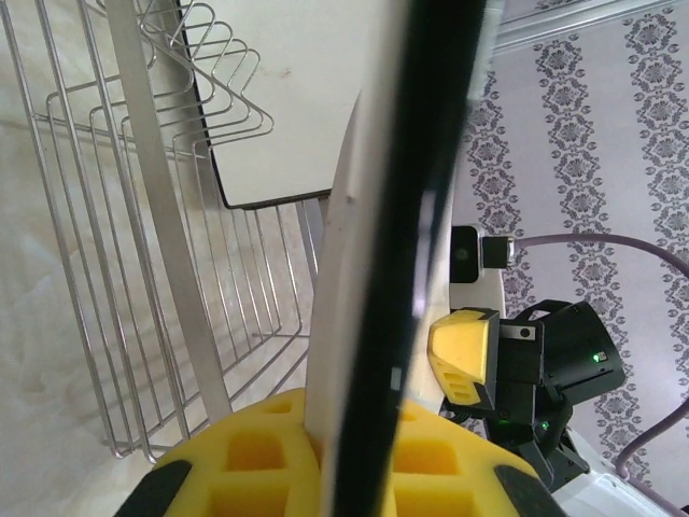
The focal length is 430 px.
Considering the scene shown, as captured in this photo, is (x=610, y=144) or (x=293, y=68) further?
(x=610, y=144)

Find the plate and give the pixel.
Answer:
[404, 215]

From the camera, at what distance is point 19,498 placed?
20.6cm

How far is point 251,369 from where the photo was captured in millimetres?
465

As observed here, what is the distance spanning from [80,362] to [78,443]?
1.81 inches

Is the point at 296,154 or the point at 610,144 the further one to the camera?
the point at 610,144

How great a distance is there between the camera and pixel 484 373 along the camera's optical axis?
0.729 feet

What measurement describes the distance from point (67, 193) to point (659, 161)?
80.6 cm

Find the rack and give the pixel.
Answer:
(162, 268)

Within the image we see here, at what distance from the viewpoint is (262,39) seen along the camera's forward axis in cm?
39.4

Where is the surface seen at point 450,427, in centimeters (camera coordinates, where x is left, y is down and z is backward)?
(-2.0, 3.0, -7.6)

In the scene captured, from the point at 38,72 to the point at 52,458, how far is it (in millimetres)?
230

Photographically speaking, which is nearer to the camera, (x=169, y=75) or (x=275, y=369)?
(x=169, y=75)

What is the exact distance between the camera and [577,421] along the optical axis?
743 mm

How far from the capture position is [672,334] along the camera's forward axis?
0.689m

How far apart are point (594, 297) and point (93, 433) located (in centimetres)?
74.6

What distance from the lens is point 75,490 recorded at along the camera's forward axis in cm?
23.5

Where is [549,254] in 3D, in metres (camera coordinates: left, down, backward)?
(-0.364, -0.013, -0.724)

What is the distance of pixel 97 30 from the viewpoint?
1.061 feet
